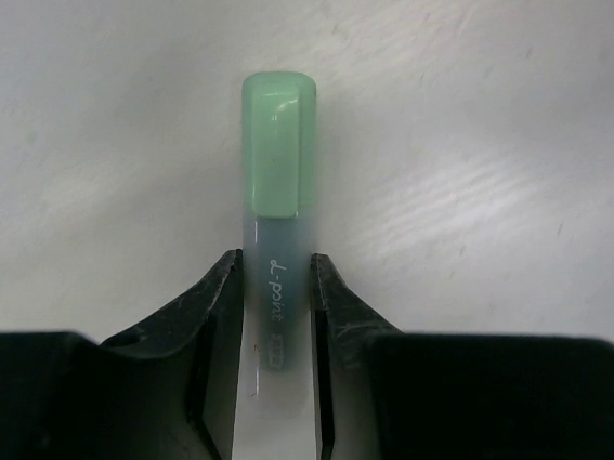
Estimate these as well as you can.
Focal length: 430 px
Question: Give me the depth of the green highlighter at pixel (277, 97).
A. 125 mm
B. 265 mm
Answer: A

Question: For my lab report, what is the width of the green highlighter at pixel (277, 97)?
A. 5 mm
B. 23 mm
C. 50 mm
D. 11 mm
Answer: B

